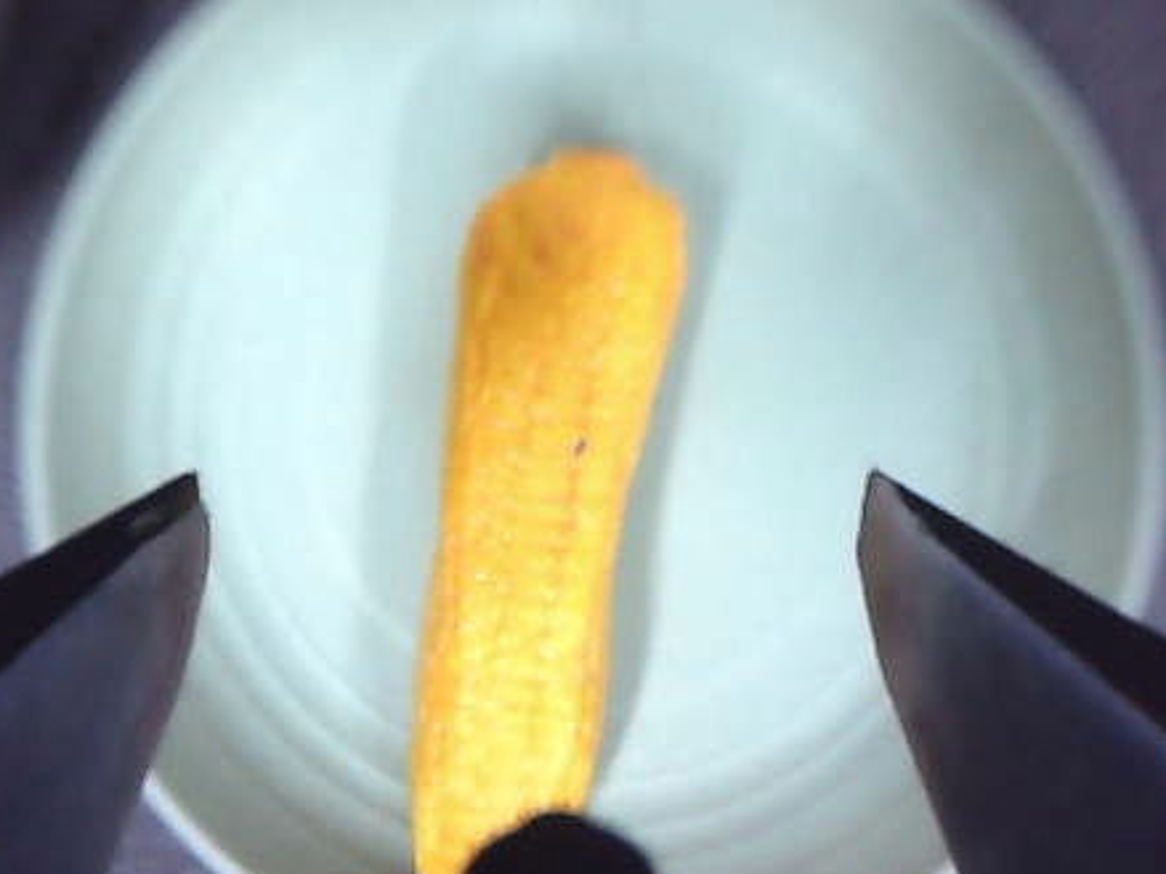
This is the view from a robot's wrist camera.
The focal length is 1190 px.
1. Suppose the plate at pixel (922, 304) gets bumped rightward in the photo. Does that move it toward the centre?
no
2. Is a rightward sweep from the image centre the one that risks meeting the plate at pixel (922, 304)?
yes
